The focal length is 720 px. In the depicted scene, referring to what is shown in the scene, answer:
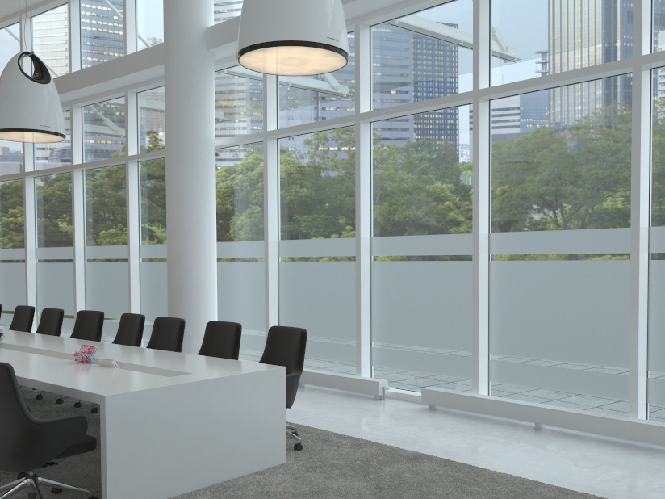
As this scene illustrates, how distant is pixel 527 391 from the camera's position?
22.5ft

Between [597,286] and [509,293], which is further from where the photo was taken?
[509,293]

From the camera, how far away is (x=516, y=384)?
22.8ft

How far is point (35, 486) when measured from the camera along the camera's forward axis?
4.20m

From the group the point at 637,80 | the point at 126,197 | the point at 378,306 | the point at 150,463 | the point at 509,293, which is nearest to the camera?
the point at 150,463

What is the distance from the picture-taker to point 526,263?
271 inches

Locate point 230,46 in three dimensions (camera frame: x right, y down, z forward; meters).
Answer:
(-1.31, -2.60, 9.37)

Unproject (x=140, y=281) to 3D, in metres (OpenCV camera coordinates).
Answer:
(-3.09, 0.52, 11.49)

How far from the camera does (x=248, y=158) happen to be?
32.2 ft

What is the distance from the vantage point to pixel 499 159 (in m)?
7.13

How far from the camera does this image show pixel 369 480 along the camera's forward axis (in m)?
4.85

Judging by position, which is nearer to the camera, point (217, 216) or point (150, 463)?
point (150, 463)

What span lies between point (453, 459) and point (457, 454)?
0.57ft

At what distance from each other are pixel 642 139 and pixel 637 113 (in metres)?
0.22

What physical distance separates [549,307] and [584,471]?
1.94 metres

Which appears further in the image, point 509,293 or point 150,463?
point 509,293

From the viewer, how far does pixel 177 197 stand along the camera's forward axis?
9.38 meters

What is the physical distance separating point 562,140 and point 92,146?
846 cm

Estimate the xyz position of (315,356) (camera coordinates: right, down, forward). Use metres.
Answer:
(-0.21, 1.34, 8.91)

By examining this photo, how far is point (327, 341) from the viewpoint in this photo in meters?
8.79

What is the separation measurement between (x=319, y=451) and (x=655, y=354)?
2.95 metres

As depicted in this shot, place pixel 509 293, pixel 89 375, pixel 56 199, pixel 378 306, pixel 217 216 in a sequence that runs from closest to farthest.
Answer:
pixel 89 375
pixel 509 293
pixel 378 306
pixel 217 216
pixel 56 199

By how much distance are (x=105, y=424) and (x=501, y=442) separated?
3298 millimetres
